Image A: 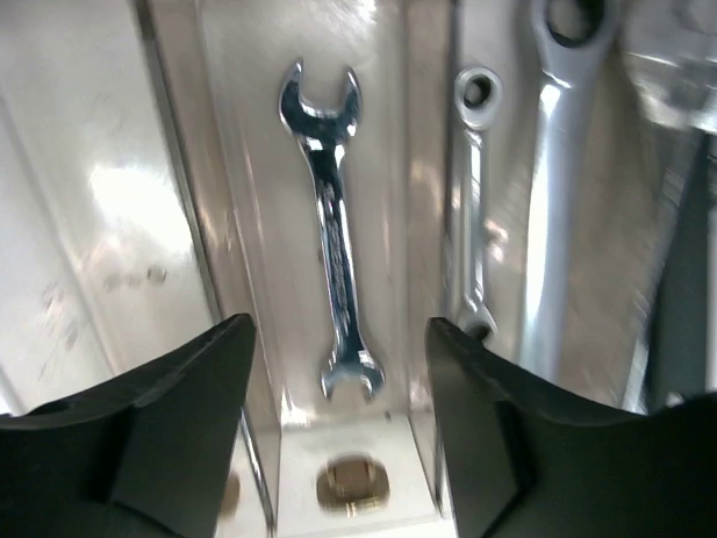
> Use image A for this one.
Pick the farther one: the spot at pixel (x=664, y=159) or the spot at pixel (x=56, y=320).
spot at pixel (x=56, y=320)
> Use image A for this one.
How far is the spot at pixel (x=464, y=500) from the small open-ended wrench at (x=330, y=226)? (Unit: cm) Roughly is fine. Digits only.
13
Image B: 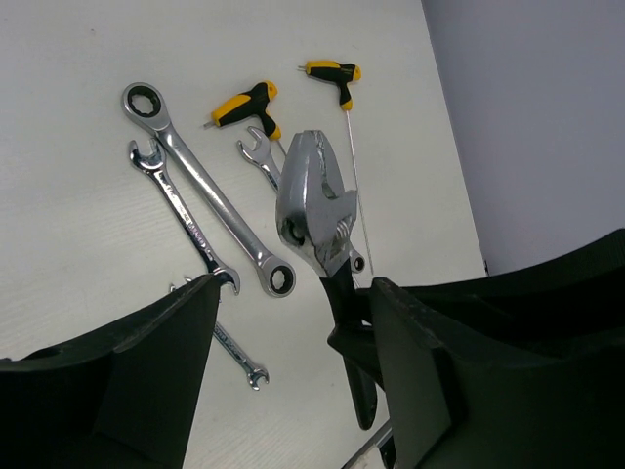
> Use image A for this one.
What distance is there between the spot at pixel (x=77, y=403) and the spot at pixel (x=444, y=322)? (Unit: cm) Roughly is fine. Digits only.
10
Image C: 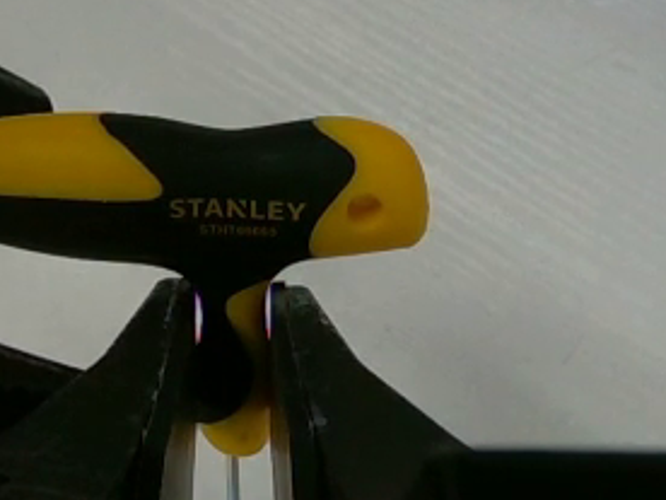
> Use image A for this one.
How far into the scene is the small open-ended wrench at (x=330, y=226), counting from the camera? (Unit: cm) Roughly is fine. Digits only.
20
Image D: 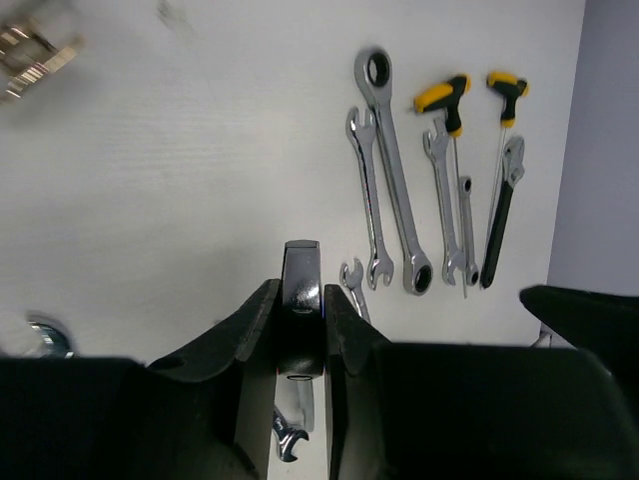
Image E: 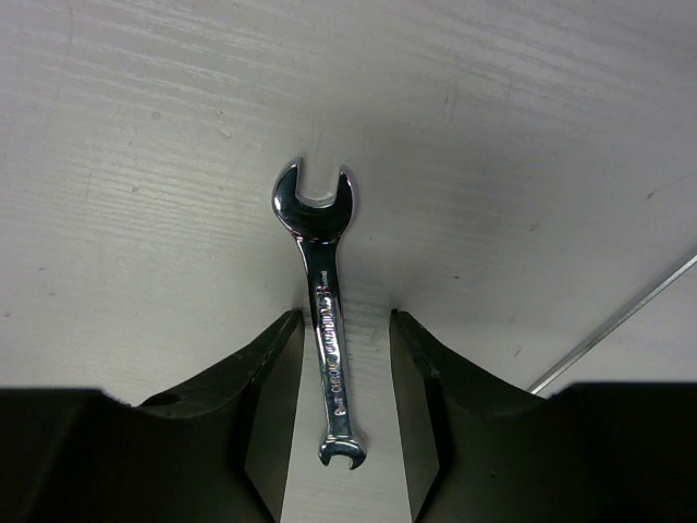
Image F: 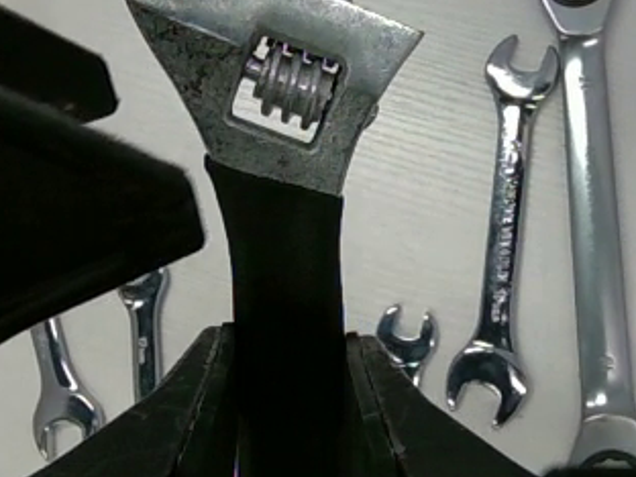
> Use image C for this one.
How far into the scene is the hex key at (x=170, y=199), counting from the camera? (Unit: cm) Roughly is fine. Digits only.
13
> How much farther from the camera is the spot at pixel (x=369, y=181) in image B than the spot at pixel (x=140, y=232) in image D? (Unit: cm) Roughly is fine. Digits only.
27
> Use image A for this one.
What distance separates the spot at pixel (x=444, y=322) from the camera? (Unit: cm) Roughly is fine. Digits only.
14
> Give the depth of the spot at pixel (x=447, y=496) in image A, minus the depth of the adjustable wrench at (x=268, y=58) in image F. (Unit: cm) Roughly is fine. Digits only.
10
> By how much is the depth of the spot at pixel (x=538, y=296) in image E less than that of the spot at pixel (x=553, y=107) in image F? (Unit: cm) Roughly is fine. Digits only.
18
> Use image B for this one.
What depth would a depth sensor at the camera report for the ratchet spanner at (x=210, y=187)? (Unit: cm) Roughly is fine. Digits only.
34
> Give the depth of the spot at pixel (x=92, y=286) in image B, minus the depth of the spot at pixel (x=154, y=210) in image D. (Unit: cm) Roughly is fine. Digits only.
7
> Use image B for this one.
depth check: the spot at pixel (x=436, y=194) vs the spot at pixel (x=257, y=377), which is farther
spot at pixel (x=436, y=194)
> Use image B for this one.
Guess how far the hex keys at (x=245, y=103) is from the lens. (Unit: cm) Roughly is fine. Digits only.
35
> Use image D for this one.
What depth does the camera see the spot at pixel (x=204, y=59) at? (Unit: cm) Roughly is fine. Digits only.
21
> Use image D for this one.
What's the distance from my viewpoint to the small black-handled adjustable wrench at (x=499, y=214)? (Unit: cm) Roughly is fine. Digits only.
47
